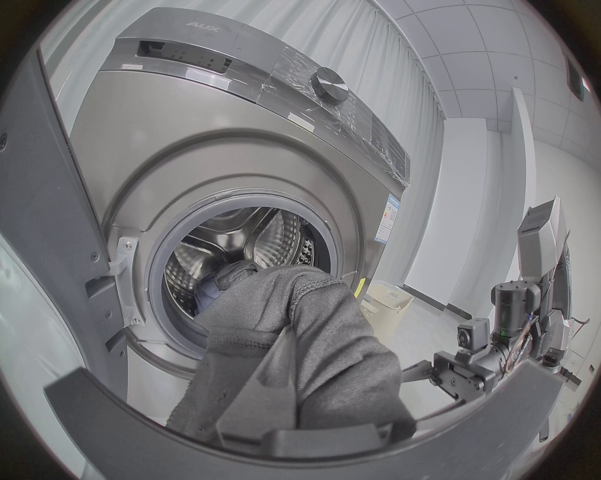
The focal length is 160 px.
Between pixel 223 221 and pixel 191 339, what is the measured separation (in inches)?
12.25

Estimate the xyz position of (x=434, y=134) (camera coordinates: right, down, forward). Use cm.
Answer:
(172.3, -134.0, 144.8)

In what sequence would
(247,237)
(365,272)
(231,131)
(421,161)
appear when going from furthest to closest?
1. (421,161)
2. (247,237)
3. (365,272)
4. (231,131)

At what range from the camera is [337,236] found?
0.288 metres

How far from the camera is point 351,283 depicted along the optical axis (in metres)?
0.355

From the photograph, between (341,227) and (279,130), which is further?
(341,227)

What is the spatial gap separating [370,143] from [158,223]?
328 mm

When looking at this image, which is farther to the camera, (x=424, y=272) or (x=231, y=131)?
(x=424, y=272)

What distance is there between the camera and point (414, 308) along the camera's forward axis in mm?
1524

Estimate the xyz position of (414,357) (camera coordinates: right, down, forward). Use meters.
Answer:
(0.718, 0.742, 0.738)

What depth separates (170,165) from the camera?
13.4cm

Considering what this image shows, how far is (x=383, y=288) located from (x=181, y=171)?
113.4 cm

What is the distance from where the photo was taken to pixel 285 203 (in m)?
0.210

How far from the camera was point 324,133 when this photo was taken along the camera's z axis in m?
0.198

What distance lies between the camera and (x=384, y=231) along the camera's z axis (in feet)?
1.153

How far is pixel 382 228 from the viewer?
34.2 centimetres

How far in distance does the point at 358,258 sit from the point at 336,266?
6.7 centimetres

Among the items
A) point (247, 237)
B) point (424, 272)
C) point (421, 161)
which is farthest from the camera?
point (424, 272)

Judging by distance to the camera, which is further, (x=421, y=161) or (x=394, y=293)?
(x=421, y=161)

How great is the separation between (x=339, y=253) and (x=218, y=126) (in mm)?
270

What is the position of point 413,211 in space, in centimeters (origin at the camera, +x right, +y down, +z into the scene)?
(129.5, -31.6, 159.1)

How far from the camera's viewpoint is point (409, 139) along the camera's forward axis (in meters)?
1.199

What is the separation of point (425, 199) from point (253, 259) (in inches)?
84.56
